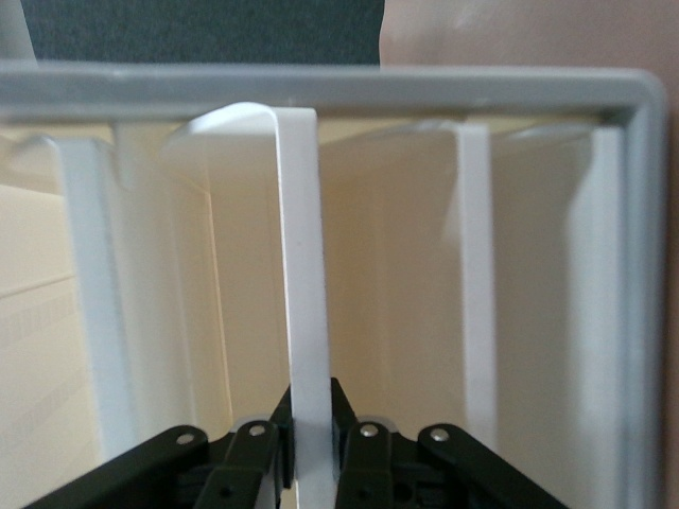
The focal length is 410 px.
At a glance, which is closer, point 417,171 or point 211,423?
point 417,171

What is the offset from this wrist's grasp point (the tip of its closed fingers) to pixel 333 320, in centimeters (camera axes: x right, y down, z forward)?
(0.1, -0.1, 24.7)

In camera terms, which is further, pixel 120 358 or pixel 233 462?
pixel 120 358

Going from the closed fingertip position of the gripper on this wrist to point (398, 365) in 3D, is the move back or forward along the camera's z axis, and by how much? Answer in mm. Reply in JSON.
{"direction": "forward", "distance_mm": 103}

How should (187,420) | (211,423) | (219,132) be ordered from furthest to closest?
(211,423) → (187,420) → (219,132)

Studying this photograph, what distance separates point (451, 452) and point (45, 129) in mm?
159

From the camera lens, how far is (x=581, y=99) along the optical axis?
0.155 m

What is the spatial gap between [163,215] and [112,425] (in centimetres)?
9.7

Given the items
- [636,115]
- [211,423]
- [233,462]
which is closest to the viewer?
[233,462]

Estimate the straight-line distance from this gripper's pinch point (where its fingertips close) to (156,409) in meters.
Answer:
0.067

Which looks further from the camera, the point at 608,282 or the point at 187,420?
the point at 187,420

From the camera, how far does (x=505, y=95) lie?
0.145m

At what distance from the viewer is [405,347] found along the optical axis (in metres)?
0.249

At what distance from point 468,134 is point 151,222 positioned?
13.6 cm

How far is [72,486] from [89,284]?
0.067m

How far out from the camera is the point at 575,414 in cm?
19.9

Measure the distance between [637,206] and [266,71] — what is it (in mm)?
156

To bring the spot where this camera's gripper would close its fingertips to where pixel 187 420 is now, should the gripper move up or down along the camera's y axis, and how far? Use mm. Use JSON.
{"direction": "down", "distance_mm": 23}

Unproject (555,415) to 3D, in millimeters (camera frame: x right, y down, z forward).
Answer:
(111, 82, 214)

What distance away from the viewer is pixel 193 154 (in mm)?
174

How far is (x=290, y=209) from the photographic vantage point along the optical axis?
0.124 meters

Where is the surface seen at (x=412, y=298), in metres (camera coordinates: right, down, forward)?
(0.038, 0.022, 0.227)

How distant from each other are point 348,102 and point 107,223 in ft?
0.297

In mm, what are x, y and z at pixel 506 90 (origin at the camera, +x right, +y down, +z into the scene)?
(58, -60, 145)

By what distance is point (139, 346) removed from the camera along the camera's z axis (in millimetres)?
157

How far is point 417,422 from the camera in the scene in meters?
0.242

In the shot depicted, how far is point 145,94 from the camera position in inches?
5.03
